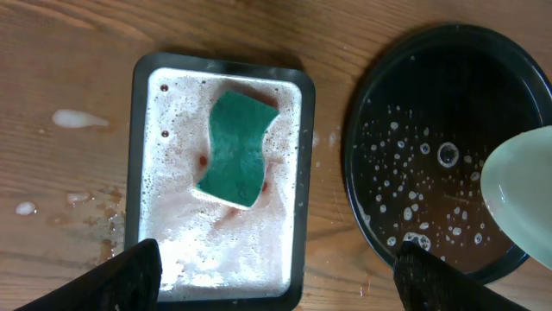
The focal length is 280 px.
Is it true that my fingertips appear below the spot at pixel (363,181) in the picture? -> yes
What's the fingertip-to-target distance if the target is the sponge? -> 21.6 cm
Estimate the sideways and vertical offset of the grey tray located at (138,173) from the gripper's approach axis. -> left by 14.7 cm; down by 7.4 cm
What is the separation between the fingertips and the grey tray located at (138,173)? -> 24.8 cm
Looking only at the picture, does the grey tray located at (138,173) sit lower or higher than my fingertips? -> higher
